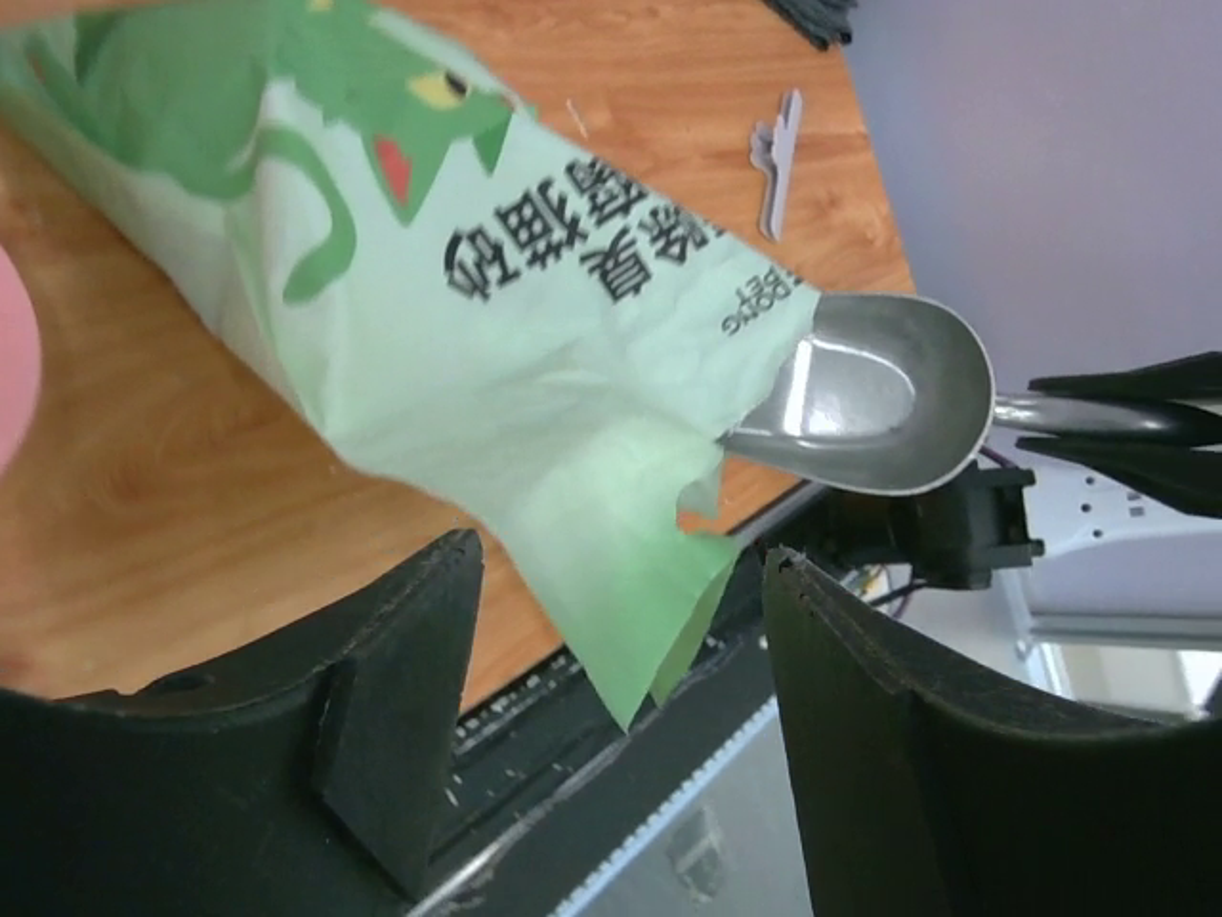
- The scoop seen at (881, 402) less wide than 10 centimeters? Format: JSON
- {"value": true}
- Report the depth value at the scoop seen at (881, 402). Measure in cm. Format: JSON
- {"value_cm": 31.9}
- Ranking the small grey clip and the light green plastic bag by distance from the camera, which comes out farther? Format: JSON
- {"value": "small grey clip"}
